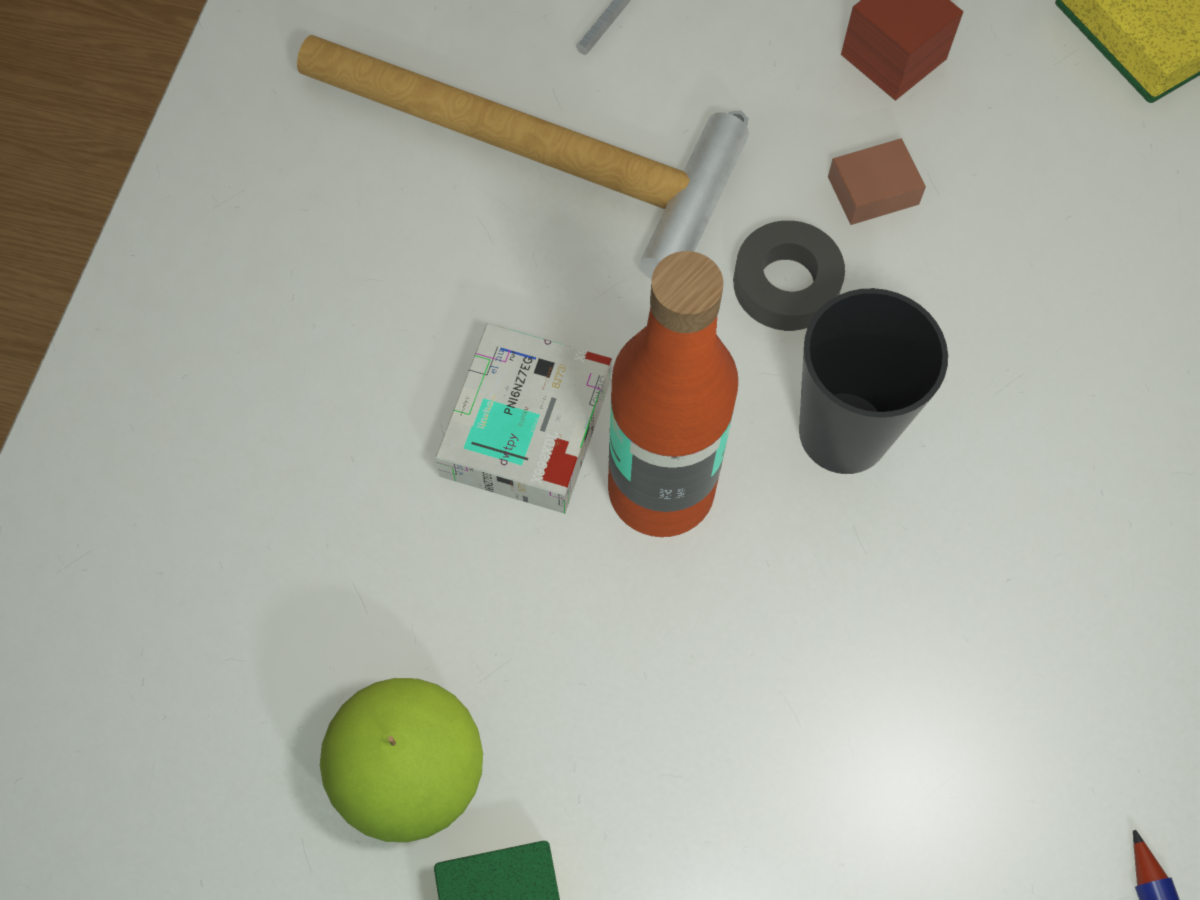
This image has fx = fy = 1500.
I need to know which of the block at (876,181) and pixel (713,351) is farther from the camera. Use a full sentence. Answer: Comparing pixel (713,351) and the block at (876,181), the more distant object is the block at (876,181).
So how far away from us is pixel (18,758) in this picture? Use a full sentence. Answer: Pixel (18,758) sits 77.3 cm from the camera.
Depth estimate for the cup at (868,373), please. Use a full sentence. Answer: From the lens, the cup at (868,373) is about 83.1 cm away.
